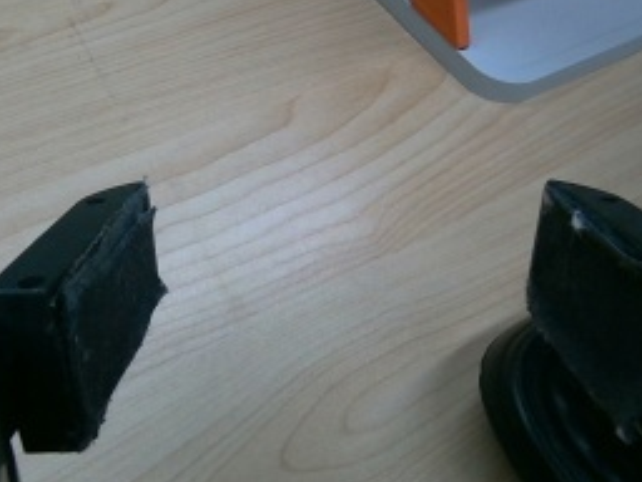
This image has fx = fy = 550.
Which object, the spot at pixel column 18, row 224 or the spot at pixel column 630, row 380, has more distance to the camera? My answer is the spot at pixel column 18, row 224.
Which one's nearer, the spot at pixel column 242, row 46 or the spot at pixel column 392, row 317? The spot at pixel column 392, row 317 is closer.
Please tell me the depth of the spot at pixel column 234, row 131 as seen from the camera. I'd estimate 22.7 cm.
Does the spot at pixel column 21, row 3 lie beyond 12 cm of the camera? Yes
What's the camera's distance to the spot at pixel column 53, row 357? Around 7.3 cm.
How far is it from the spot at pixel column 234, row 131 over to the spot at pixel column 53, row 357? They're about 16.6 cm apart.
